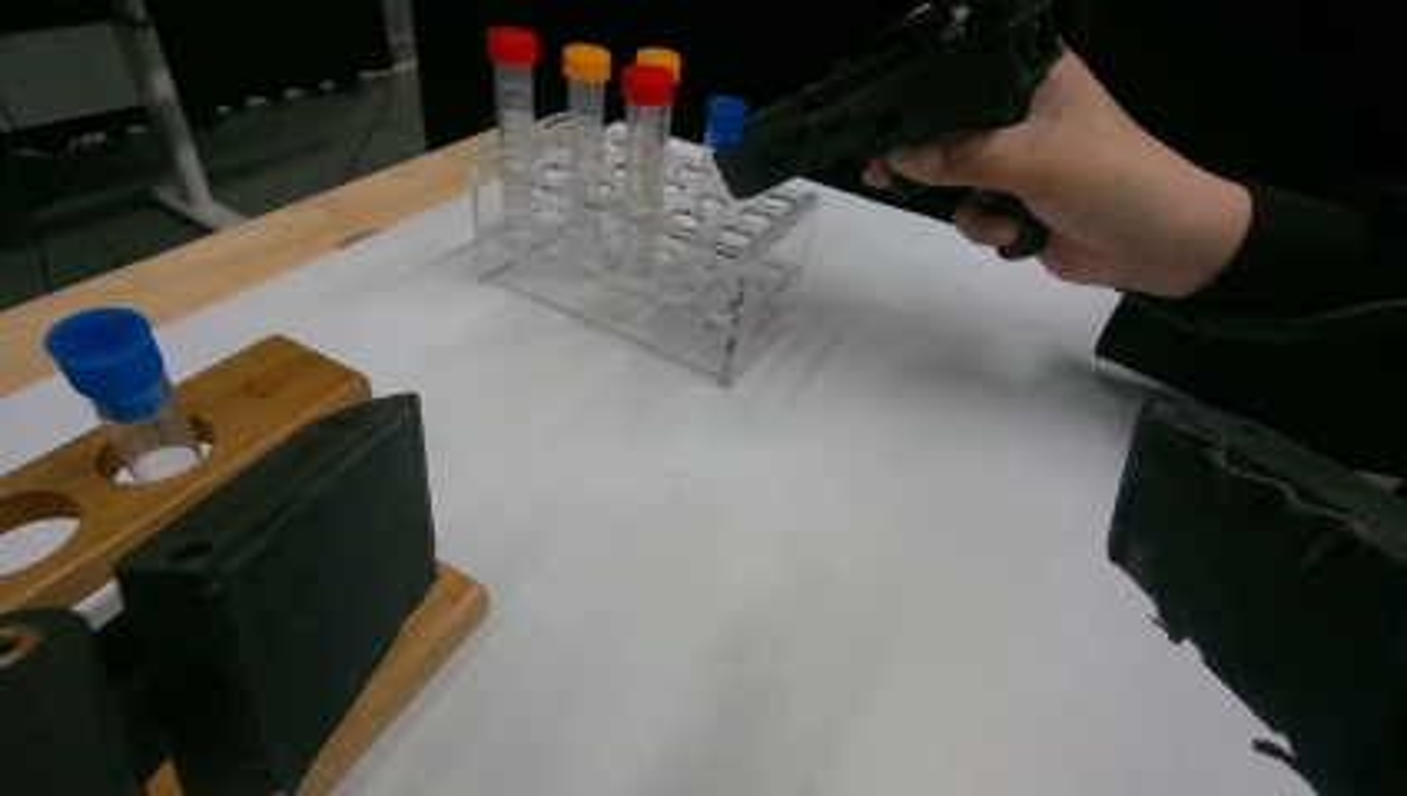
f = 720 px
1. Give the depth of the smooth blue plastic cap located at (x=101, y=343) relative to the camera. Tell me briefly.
Maybe 13.7 cm.
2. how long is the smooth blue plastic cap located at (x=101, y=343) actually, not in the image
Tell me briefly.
I'd put the smooth blue plastic cap located at (x=101, y=343) at 2.2 cm.
